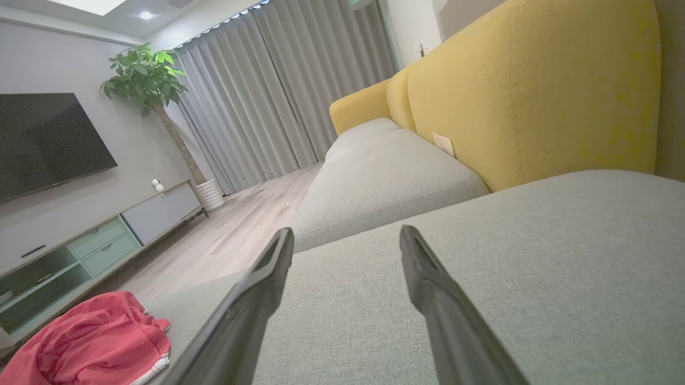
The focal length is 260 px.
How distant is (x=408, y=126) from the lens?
165.9 cm

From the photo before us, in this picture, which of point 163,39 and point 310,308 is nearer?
point 310,308

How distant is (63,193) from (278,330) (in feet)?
9.183

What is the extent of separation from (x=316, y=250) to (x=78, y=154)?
2.807 m

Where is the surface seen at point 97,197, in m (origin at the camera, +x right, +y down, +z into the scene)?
(-2.211, -0.147, 2.301)

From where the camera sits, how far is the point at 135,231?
2152 millimetres

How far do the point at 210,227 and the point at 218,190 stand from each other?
0.958m

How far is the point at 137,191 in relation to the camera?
2.721 metres

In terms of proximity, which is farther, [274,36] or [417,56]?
[274,36]

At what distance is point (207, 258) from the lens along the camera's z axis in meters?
1.841

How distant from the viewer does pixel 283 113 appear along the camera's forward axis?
363.8cm

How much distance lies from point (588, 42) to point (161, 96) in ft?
12.274

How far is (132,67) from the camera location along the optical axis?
2645 millimetres

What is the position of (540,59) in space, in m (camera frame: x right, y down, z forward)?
(0.353, -0.277, 0.459)

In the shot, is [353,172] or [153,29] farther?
[153,29]

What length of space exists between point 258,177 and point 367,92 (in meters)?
2.148

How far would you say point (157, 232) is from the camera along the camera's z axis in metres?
2.351

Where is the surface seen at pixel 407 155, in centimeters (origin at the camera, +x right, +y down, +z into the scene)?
(22.3, -20.2, 91.6)

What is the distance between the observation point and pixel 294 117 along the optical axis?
12.015ft

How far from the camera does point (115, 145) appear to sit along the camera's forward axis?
260.9 cm

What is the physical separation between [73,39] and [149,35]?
1.083 m

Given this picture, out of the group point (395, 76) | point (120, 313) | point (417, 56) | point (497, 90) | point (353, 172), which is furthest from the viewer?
point (417, 56)

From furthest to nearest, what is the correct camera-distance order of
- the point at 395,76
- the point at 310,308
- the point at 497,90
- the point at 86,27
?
1. the point at 86,27
2. the point at 395,76
3. the point at 497,90
4. the point at 310,308
